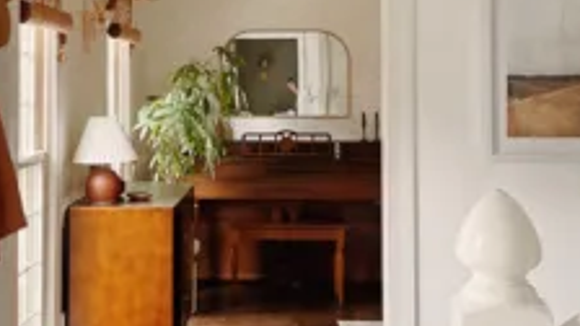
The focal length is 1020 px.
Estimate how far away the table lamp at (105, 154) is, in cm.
444.9
